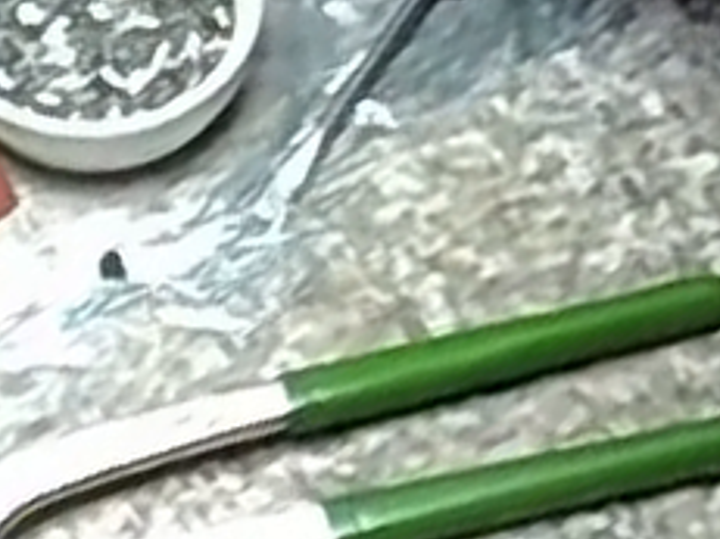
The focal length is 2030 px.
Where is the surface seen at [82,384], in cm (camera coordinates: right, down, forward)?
(-5.8, 2.4, 42.4)

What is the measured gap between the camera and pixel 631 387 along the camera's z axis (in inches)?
17.09

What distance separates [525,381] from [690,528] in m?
0.046

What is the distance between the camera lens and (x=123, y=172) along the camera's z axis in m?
0.454

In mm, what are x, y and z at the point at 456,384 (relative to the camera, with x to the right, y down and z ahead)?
(20, 24, 427)

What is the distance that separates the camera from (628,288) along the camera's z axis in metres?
0.446

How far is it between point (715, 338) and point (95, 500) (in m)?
0.136

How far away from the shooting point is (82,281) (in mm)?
436

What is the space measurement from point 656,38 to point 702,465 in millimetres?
114

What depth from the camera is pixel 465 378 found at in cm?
42.7

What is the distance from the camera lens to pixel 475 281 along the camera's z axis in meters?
0.445

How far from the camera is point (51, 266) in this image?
44.0 cm

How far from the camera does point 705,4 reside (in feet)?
1.605

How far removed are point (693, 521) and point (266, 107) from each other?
0.134 meters

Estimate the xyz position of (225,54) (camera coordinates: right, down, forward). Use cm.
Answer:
(-3.0, -4.8, 45.1)

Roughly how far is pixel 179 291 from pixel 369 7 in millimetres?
88

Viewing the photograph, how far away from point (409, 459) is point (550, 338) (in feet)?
0.131

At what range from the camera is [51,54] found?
0.457 metres
